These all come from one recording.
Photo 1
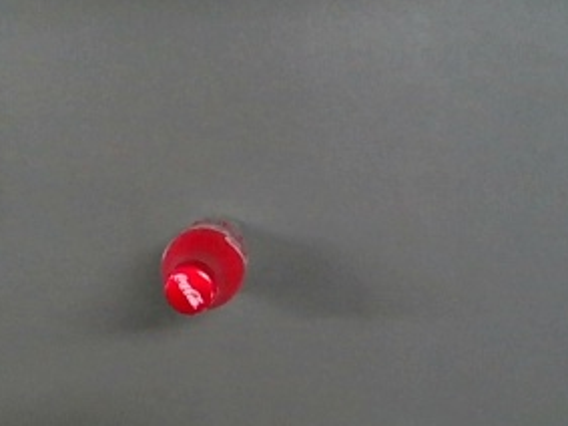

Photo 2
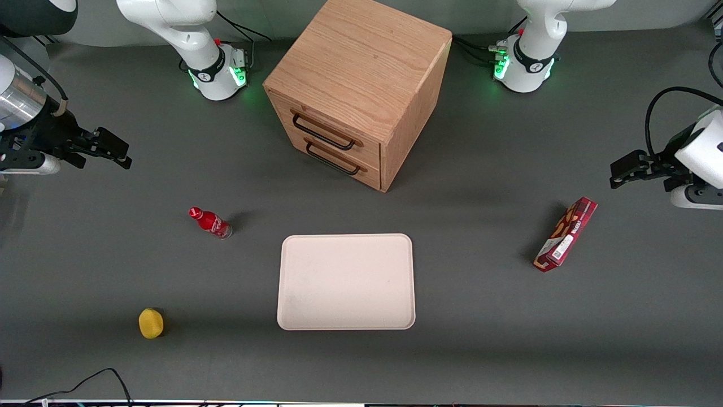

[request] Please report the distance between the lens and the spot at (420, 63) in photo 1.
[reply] 59.0 centimeters
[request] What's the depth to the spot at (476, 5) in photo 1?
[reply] 58.8 centimeters
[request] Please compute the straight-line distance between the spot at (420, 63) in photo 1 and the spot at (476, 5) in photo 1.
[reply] 6.0 centimeters
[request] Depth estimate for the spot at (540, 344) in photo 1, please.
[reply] 60.8 centimeters
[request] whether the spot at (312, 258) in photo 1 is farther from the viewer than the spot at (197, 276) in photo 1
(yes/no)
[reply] yes
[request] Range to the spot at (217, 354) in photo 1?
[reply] 60.2 centimeters
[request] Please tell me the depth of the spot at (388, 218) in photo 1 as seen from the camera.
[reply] 59.7 centimeters
